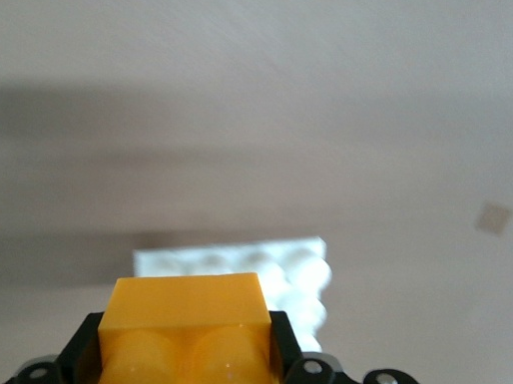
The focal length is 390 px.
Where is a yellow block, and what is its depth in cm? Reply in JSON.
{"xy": [188, 334], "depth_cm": 13.9}
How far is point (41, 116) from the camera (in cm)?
21.5
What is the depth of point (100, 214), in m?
0.239
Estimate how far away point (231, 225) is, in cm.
25.7
